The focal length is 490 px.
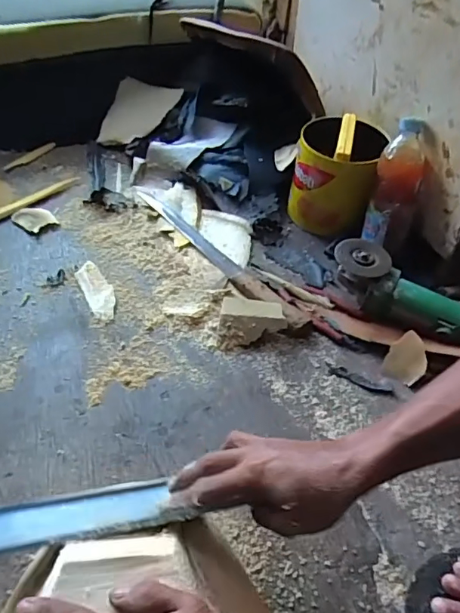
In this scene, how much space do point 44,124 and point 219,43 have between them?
0.454m

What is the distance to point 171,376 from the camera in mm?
672

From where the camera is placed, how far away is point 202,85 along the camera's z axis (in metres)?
1.033

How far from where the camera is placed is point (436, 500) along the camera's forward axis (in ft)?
1.945

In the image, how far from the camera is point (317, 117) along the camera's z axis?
878mm

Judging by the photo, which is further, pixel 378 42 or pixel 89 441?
pixel 378 42

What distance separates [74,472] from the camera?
0.574 metres

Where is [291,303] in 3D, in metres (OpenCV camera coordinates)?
(0.091, -0.007, 0.755)

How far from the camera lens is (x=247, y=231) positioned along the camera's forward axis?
2.875ft

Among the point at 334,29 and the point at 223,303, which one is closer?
the point at 223,303

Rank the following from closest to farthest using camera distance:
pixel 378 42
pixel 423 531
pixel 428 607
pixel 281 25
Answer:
1. pixel 428 607
2. pixel 423 531
3. pixel 378 42
4. pixel 281 25

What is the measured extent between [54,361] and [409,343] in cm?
49.4

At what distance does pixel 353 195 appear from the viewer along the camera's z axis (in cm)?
81.9

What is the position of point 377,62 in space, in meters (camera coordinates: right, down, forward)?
(0.245, -0.412, 0.822)

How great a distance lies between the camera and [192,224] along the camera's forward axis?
34.25 inches

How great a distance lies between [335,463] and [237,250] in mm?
493

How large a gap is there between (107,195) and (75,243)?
131 millimetres

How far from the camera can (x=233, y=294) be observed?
76.1cm

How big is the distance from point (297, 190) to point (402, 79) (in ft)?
0.776

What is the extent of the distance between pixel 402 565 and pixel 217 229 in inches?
22.05

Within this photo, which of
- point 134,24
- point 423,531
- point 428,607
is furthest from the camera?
point 134,24

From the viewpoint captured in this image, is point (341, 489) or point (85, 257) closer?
point (341, 489)

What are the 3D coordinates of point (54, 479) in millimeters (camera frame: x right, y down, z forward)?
(-205, 200, 567)
